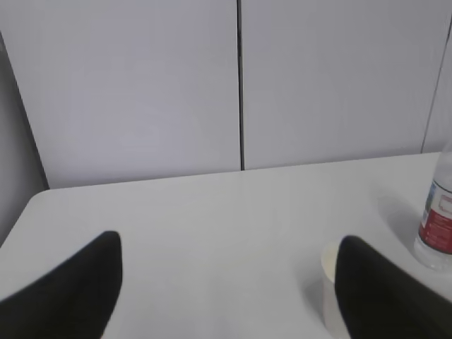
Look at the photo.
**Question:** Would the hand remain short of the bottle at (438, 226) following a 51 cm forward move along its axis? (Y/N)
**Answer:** N

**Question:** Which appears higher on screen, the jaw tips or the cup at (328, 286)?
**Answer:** the jaw tips

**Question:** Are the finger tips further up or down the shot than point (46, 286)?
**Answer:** up

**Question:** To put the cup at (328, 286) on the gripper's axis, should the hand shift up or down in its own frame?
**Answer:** down

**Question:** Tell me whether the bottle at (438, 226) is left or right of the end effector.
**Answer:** right

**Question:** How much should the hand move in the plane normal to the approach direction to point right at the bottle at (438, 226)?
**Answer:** right by 26.2 cm, down by 16.5 cm

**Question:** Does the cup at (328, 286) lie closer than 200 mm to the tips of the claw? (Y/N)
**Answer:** N

